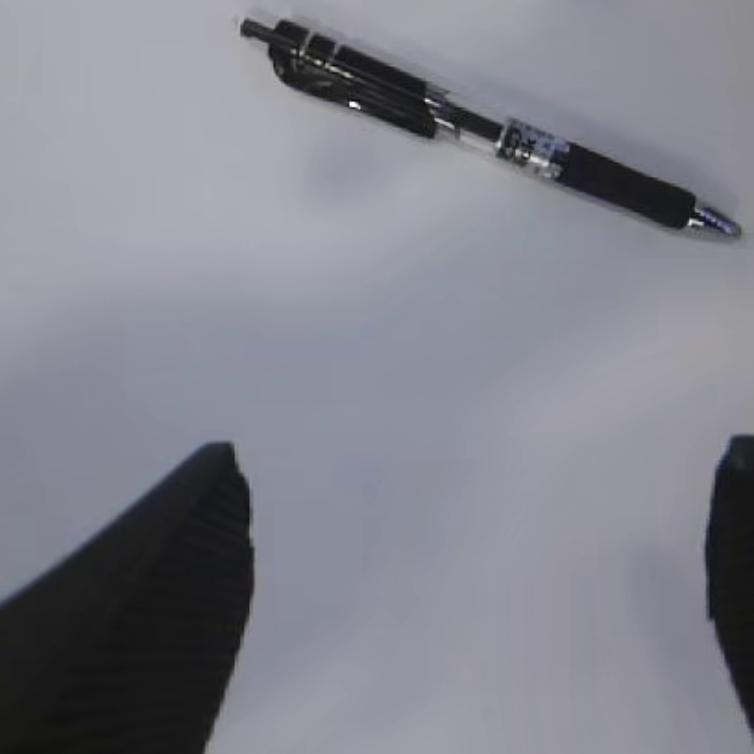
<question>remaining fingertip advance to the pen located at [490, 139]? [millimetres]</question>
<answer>140</answer>
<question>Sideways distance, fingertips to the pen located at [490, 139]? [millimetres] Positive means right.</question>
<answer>7</answer>
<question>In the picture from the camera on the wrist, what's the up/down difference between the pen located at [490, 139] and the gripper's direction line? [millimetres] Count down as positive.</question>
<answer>-5</answer>
